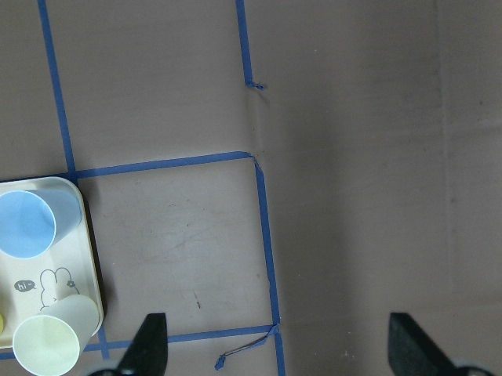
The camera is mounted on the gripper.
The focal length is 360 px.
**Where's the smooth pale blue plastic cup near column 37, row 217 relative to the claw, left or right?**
The answer is left.

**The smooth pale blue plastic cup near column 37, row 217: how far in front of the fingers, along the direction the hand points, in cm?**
I'd say 30.1 cm.

